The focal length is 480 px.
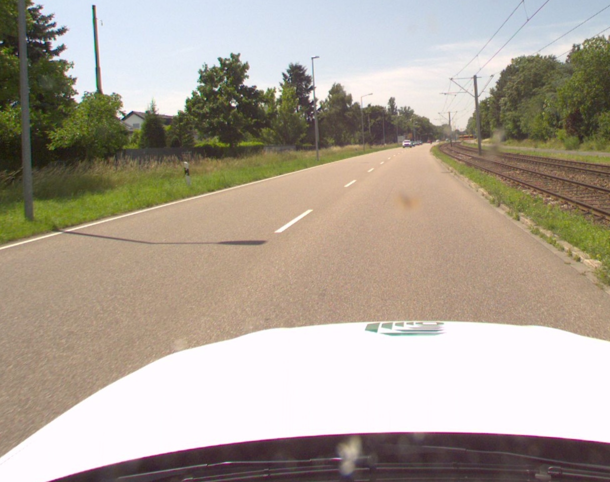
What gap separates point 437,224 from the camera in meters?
8.98

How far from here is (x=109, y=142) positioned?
25.2 metres

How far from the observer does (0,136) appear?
2372 centimetres

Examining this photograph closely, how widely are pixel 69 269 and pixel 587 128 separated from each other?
48.7 meters

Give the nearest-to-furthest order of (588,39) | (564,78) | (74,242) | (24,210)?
(74,242) → (24,210) → (588,39) → (564,78)

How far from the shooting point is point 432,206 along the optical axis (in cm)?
1147

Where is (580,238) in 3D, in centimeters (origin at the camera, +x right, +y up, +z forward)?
(379, -3, 626)

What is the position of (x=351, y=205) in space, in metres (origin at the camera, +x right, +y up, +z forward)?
(1.23, 0.88, 12.30)

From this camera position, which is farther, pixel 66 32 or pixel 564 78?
pixel 564 78

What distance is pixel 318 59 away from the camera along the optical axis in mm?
38847

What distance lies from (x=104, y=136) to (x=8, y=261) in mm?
18456

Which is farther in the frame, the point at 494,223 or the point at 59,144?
the point at 59,144

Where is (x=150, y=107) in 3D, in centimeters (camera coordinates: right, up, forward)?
(-1345, 1185, 4507)

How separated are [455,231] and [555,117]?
55.4m

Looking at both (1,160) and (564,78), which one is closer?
(1,160)

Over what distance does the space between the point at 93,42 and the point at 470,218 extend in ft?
94.0

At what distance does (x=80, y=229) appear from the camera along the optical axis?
35.5ft

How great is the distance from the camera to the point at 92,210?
13.1 metres

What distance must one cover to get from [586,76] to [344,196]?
4071 centimetres

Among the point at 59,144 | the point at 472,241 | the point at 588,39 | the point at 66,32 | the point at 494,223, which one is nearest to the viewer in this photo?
the point at 472,241

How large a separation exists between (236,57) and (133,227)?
37.5 m

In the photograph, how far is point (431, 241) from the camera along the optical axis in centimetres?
736

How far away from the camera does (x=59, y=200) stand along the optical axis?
14.8m
